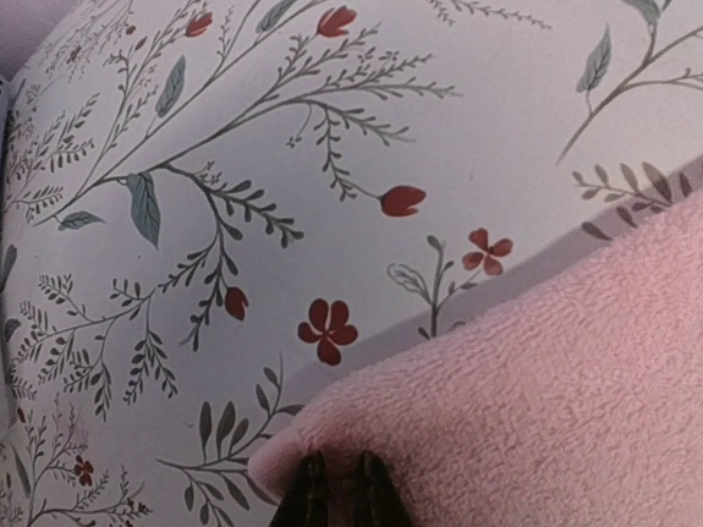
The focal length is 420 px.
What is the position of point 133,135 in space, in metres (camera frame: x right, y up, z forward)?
(-0.094, 0.056, 0.159)

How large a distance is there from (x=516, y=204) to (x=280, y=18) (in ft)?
0.374

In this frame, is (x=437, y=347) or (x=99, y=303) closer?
(x=437, y=347)

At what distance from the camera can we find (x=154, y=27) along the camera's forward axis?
0.175 metres

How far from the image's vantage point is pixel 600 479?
0.078 meters

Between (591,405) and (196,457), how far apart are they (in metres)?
0.113

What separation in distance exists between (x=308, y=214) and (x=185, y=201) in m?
0.051

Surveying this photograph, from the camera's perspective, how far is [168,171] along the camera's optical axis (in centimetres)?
14.4

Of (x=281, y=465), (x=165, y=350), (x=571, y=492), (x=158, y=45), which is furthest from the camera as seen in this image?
(x=158, y=45)

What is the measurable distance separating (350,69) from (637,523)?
153 mm

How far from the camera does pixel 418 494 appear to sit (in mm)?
92

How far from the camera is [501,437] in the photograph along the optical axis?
0.088 metres

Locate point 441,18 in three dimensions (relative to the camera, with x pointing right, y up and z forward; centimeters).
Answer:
(2.9, 7.8, 11.6)

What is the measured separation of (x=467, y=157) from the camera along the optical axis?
4.12 inches

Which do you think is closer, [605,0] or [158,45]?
[605,0]

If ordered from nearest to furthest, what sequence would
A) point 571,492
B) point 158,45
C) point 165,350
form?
1. point 571,492
2. point 165,350
3. point 158,45

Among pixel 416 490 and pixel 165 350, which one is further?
pixel 165 350

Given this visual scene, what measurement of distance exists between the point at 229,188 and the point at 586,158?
107mm

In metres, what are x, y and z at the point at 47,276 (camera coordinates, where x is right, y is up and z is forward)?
(-0.148, -0.007, 0.165)

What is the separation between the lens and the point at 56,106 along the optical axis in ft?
0.657

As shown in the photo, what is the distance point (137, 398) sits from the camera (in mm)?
129

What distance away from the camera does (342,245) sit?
0.369ft
